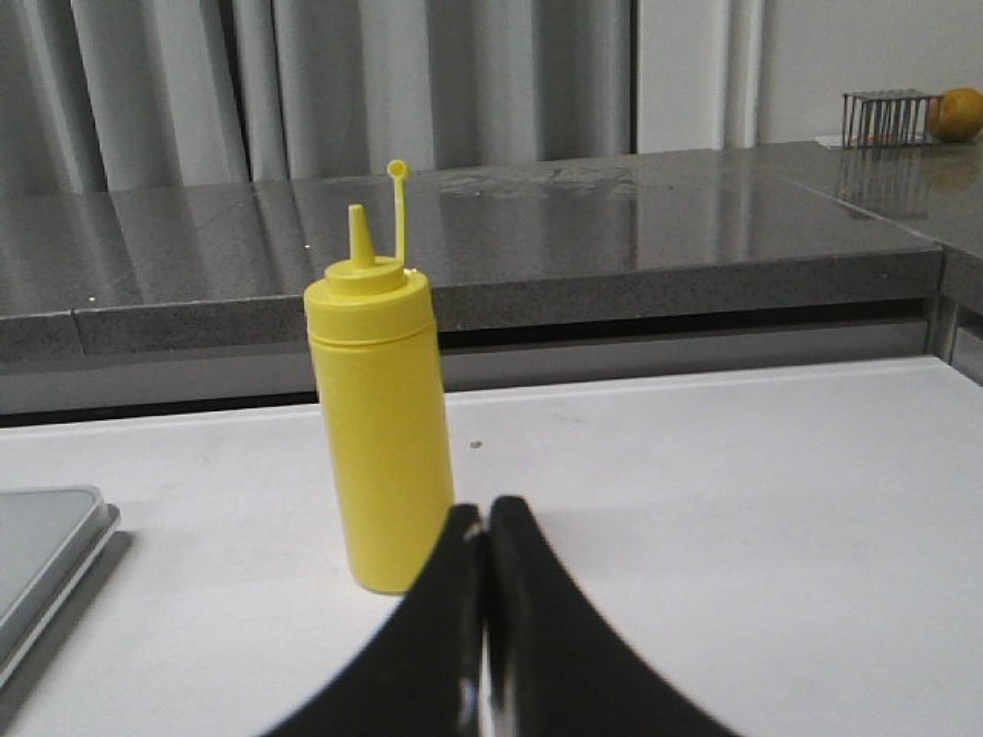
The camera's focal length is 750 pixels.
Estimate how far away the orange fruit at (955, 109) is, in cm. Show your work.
True span: about 6.4 cm
Endpoints: (955, 88), (955, 140)
Span in pixels = 140 - 88 = 52 px
Distance from the camera = focal length * true span / span in pixels = 750 * 6.4 / 52 = 92.3 cm
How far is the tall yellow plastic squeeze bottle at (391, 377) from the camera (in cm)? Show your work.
True span: about 5.9 cm
Endpoints: (318, 390), (440, 369)
Span in pixels = sqrt((440 - 318)^2 + (390 - 369)^2) = 124 px
Distance from the camera = focal length * true span / span in pixels = 750 * 5.9 / 124 = 35.7 cm
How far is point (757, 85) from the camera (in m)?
1.06
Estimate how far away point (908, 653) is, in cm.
32.2
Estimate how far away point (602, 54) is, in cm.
108.4
